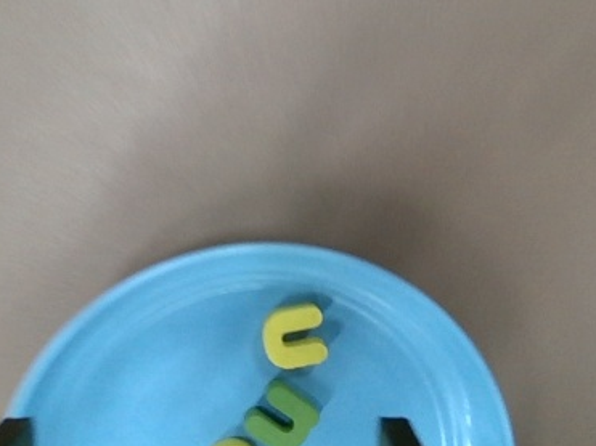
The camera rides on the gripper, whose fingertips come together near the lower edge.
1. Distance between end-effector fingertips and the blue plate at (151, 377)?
0.084 metres.
